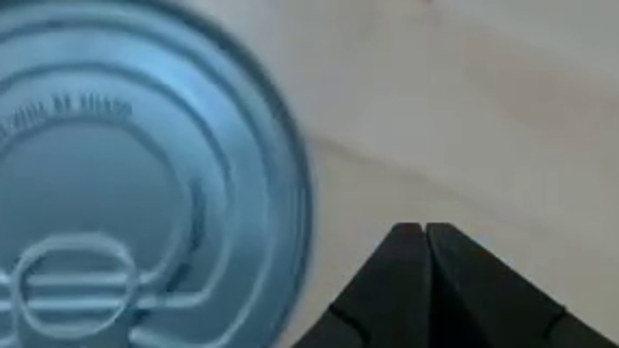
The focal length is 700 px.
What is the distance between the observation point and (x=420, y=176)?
0.174 metres

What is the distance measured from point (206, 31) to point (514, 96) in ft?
0.261

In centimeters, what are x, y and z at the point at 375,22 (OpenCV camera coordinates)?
(1.7, -3.8, 17.5)

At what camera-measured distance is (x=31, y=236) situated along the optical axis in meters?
0.152

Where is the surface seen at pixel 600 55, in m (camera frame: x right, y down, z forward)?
(0.079, -0.032, 0.185)

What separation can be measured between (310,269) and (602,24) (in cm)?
10.3

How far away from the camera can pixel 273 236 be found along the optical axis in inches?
6.48

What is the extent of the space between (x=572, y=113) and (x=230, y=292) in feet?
0.325

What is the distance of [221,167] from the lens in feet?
0.532

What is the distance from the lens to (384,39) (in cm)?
17.5

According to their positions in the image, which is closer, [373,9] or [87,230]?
[87,230]

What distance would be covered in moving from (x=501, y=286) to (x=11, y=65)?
0.390 feet

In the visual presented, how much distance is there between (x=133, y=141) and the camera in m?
0.157

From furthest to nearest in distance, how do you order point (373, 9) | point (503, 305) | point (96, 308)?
point (373, 9) → point (96, 308) → point (503, 305)

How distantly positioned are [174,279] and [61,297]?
0.076 ft

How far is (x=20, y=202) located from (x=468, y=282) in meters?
0.105

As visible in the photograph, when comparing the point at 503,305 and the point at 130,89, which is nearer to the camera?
the point at 503,305

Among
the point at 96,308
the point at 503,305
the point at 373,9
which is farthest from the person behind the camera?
the point at 373,9

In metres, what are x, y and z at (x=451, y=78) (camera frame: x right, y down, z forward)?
(0.036, -0.024, 0.177)

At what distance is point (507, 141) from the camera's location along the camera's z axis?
0.584 feet

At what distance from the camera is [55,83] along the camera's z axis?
0.153 metres

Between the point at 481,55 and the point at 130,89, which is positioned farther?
the point at 481,55

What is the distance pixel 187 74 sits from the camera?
0.535 ft
